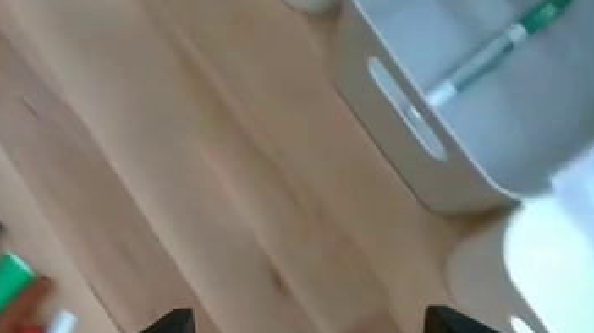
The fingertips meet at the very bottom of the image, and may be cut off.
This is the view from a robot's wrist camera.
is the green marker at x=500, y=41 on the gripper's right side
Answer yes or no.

Yes.

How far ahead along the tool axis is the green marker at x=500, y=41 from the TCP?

25.0cm.

